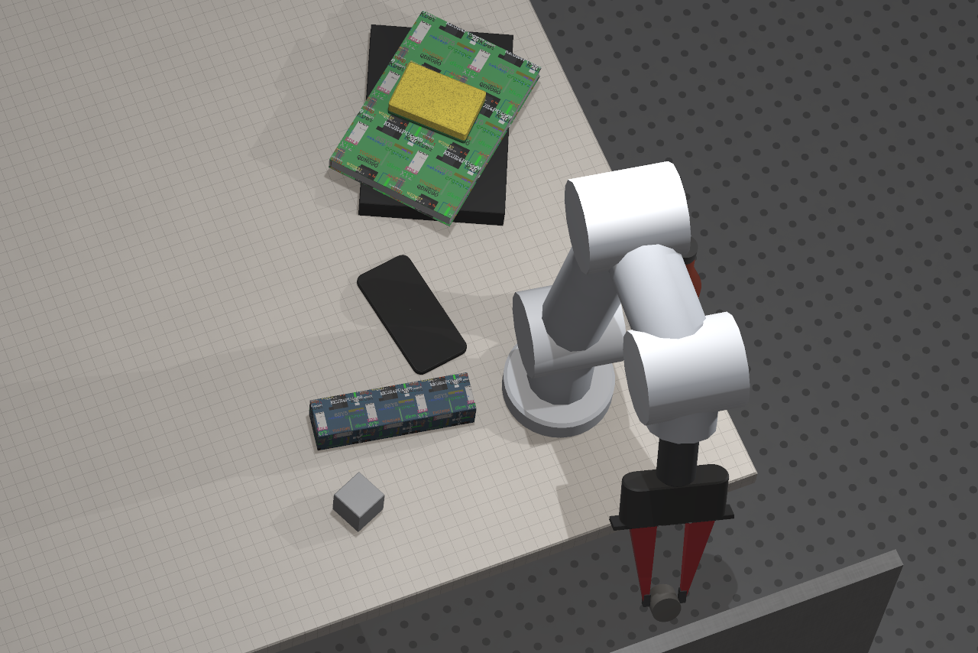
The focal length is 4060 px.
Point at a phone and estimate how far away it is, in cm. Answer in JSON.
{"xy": [411, 314], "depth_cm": 485.4}
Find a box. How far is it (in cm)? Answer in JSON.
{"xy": [392, 410], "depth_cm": 476.0}
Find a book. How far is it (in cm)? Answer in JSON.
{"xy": [423, 153], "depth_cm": 490.5}
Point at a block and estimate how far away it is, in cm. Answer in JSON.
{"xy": [358, 501], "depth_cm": 470.1}
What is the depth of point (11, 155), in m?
4.923
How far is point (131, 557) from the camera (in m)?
4.694
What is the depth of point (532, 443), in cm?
479.7
